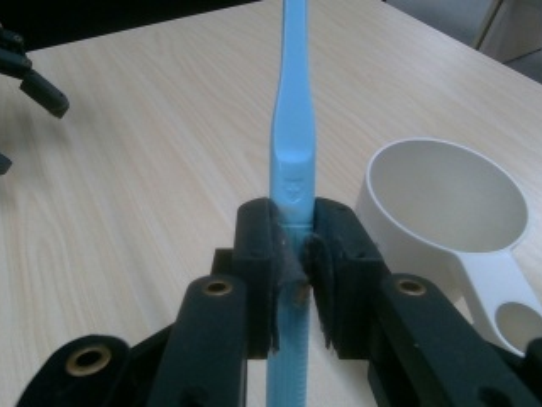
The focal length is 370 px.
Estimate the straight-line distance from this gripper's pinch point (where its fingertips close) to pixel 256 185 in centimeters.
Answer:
19.0

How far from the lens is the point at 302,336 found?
0.095m

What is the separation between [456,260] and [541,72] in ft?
5.173

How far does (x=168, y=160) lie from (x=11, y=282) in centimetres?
14.5

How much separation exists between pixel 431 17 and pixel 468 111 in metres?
1.478

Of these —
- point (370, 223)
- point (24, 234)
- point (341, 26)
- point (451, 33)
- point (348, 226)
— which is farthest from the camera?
point (451, 33)

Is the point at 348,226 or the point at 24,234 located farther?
the point at 24,234

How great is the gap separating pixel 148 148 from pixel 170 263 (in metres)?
0.120

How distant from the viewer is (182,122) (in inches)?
13.60

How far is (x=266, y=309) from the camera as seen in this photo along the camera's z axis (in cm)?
7.5

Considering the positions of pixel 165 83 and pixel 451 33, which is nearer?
pixel 165 83

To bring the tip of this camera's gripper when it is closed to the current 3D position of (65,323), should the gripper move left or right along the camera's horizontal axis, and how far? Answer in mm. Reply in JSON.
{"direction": "left", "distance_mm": 131}

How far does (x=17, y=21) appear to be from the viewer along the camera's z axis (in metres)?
0.444

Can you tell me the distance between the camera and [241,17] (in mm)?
486

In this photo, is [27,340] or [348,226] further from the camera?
[27,340]

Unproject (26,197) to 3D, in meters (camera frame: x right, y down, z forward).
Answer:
(-0.192, -0.005, 0.280)

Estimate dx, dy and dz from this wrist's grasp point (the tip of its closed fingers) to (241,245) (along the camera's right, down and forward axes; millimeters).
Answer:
(-11, 2, -34)

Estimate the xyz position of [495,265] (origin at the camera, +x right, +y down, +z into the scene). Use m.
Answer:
(0.089, 0.025, 0.149)

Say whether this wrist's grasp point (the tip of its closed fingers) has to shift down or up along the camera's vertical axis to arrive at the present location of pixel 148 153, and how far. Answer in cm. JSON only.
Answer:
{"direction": "up", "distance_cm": 5.0}

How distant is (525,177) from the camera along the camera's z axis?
1.065ft

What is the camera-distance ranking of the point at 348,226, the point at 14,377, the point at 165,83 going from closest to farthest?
1. the point at 348,226
2. the point at 14,377
3. the point at 165,83

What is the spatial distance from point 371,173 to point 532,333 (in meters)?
0.093

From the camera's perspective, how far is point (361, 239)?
0.268 ft

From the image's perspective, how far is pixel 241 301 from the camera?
66 mm

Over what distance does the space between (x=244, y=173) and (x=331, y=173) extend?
2.87 inches

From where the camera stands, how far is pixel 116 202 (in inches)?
11.09

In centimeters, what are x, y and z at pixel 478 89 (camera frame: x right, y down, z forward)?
(22.5, -12.5, 40.7)
